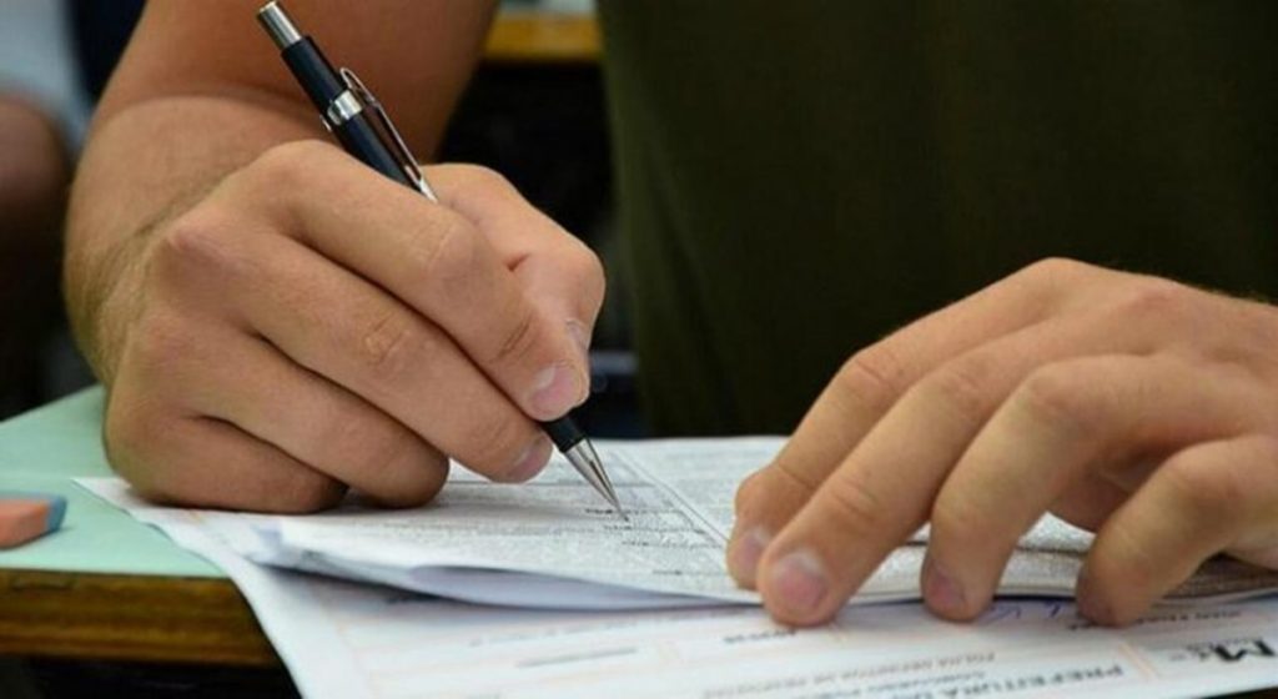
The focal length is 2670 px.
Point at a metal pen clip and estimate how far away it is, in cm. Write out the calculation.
Pixel: (390, 131)
Edge pixels: (345, 68), (436, 202)
Span in the image = sqrt((436 - 345)^2 + (202 - 68)^2) = 162 px
Physical span: about 3.2 cm
Distance from the camera = focal length * physical span / span in the image = 2670 * 3.2 / 162 = 52.7 cm
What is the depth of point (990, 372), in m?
0.453
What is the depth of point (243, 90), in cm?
68.7
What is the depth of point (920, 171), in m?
0.727
